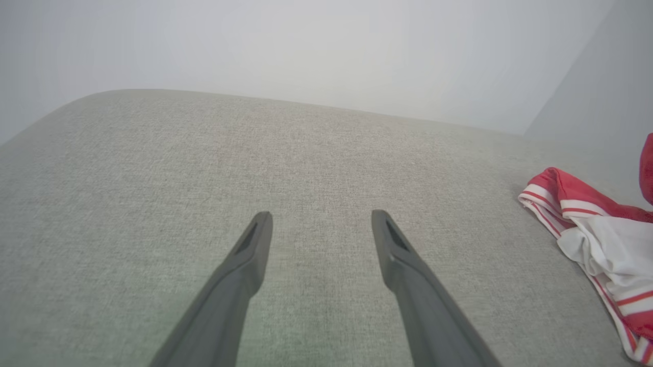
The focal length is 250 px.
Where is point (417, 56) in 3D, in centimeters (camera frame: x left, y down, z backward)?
(-20.9, -26.1, -55.2)

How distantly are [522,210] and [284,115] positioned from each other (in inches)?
11.73

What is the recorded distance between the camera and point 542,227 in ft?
0.763

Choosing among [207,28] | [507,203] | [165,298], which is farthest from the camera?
[207,28]

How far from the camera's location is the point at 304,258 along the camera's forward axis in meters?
0.175

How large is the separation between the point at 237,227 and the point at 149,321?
0.075 m

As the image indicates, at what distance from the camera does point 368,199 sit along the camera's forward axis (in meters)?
0.227

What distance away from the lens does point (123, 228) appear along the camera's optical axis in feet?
0.577

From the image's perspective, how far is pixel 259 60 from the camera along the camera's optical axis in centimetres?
53.0

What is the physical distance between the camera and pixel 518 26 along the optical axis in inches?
20.67

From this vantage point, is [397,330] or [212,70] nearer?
[397,330]

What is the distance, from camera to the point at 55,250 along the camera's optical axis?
0.158 metres

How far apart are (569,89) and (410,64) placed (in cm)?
43.6

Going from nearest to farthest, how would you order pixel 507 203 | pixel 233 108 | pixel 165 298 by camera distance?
pixel 165 298 < pixel 507 203 < pixel 233 108

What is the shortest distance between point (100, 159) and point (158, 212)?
0.104 meters

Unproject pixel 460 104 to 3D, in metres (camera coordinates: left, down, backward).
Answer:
(-0.352, -0.178, -0.636)

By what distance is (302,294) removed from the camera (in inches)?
6.20

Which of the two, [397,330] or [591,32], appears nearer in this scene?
[397,330]

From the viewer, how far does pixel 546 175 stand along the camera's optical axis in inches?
9.57

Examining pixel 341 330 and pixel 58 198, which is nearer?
pixel 341 330

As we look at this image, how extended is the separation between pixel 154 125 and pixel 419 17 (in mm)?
520

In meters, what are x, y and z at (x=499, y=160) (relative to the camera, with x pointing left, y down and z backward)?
(-0.227, -0.017, -0.318)

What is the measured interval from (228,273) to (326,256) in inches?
4.52
